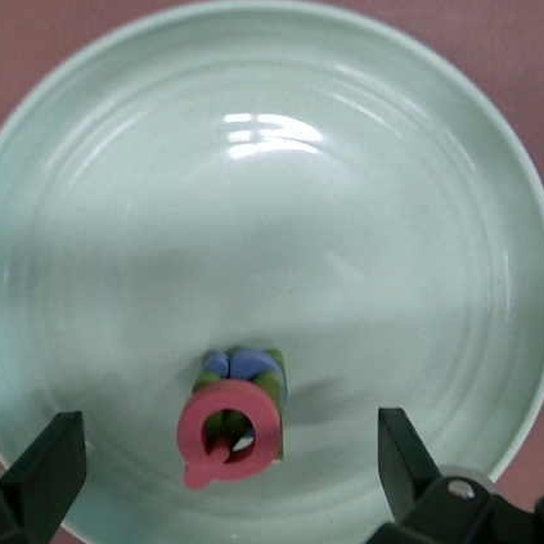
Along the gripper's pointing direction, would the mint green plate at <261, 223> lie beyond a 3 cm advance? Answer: no
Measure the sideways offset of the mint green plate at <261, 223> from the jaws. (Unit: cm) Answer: 1.0 right
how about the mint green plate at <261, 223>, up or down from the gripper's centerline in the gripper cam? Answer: up
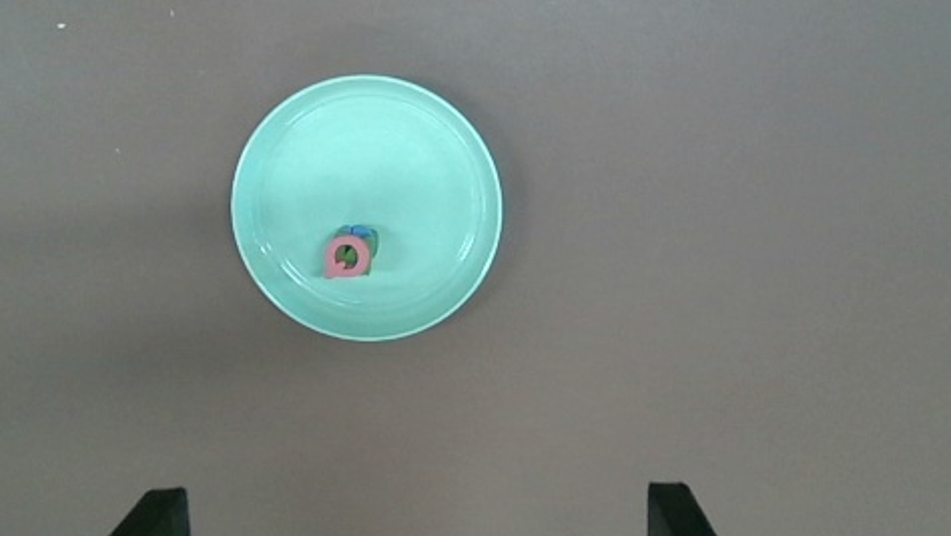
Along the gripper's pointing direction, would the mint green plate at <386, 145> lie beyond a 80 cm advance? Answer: no
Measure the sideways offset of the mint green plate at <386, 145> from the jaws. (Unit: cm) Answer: 4.8 left
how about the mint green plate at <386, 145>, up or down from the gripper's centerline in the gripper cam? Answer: up
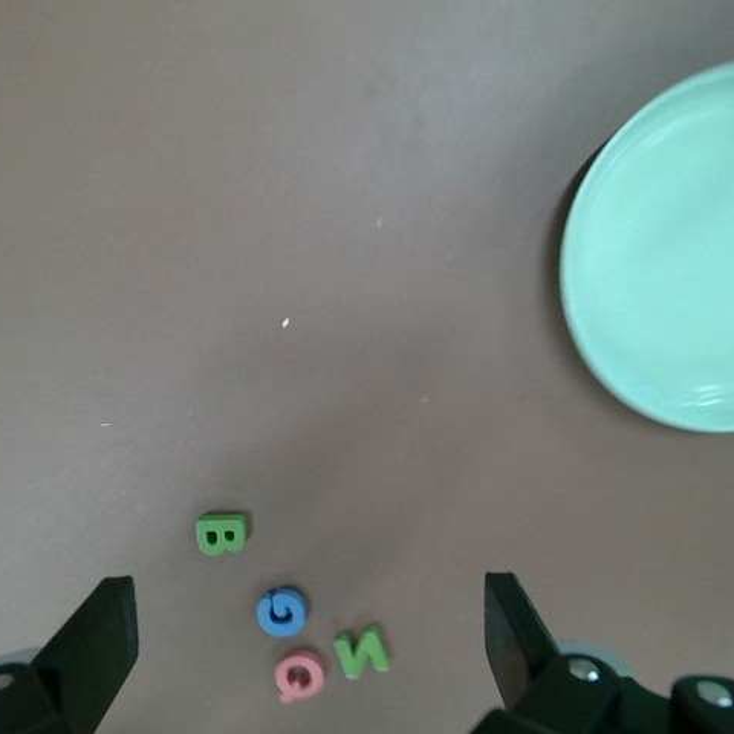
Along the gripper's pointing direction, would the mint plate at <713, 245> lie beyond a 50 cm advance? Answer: no
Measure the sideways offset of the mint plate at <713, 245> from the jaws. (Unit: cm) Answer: 22.5 right
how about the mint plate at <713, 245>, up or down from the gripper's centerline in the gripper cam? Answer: up
